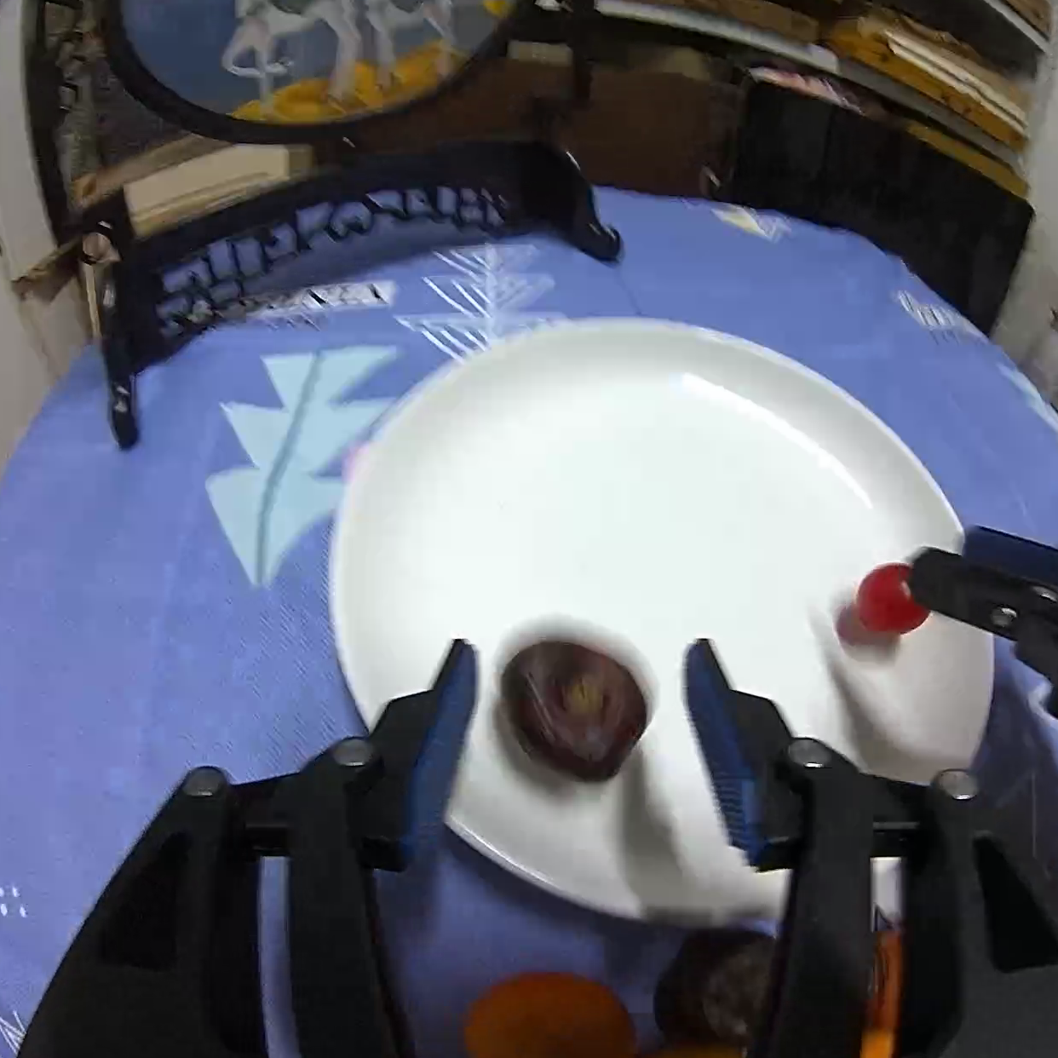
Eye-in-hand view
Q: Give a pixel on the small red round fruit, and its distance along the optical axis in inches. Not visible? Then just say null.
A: 888,599, 6.8 in
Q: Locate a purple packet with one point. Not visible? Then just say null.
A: null
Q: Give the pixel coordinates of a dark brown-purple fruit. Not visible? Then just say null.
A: 575,710
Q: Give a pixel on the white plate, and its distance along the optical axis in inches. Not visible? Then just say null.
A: 605,474, 9.0 in
